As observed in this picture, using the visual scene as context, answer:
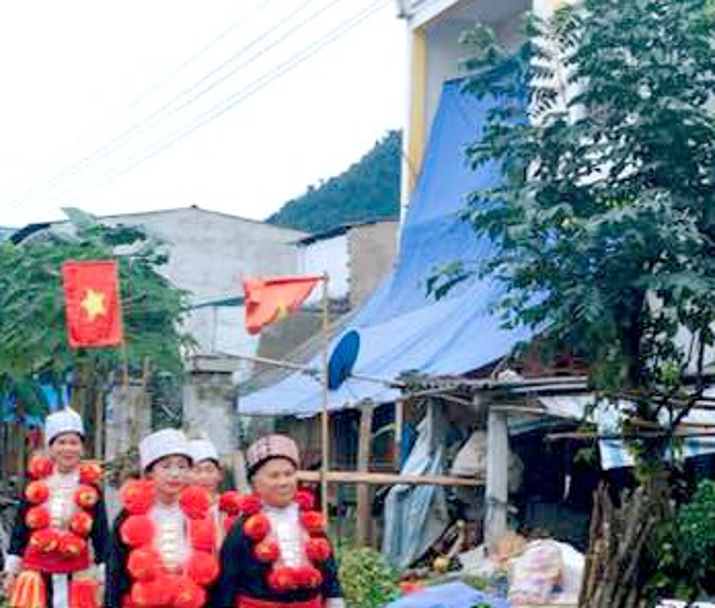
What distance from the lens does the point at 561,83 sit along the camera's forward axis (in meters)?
8.51

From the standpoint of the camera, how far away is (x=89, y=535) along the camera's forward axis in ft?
27.6

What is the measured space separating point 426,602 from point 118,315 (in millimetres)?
6153

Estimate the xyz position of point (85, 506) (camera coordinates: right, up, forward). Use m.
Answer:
(-1.50, -1.12, 8.35)

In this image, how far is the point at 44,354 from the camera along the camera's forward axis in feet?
57.8

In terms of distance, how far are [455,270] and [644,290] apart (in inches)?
41.0

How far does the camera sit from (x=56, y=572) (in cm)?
832

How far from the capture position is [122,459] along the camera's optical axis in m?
17.2

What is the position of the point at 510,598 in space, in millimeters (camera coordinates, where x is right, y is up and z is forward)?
(1339, -2594, 13613)

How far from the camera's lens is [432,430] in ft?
60.9

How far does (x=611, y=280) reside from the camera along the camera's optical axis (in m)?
8.02

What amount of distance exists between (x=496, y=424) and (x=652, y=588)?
8209 millimetres

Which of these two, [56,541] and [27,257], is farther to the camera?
[27,257]

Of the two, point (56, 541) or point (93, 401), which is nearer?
point (56, 541)

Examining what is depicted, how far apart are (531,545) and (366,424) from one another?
14.8 ft

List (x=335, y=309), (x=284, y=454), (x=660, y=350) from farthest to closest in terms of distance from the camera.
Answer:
1. (x=335, y=309)
2. (x=660, y=350)
3. (x=284, y=454)

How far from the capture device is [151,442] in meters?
7.12

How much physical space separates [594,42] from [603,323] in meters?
1.44

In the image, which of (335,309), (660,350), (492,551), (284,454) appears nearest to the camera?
(284,454)

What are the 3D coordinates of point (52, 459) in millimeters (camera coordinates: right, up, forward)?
(-1693, -863, 8410)

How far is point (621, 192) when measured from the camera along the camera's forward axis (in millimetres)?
8058

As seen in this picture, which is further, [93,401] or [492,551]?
[93,401]

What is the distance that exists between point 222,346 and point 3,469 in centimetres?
749
